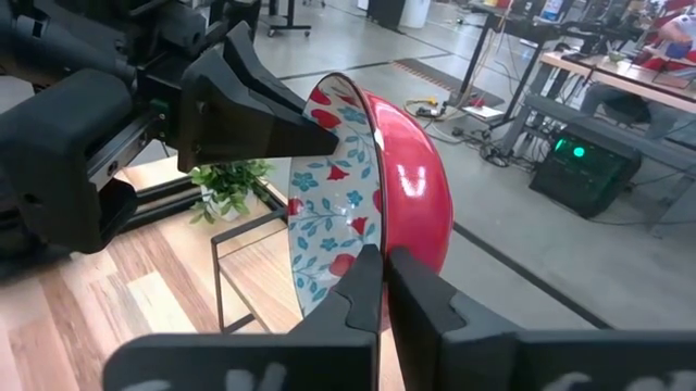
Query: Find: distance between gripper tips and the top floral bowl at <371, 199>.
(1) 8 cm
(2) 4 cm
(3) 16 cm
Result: 1
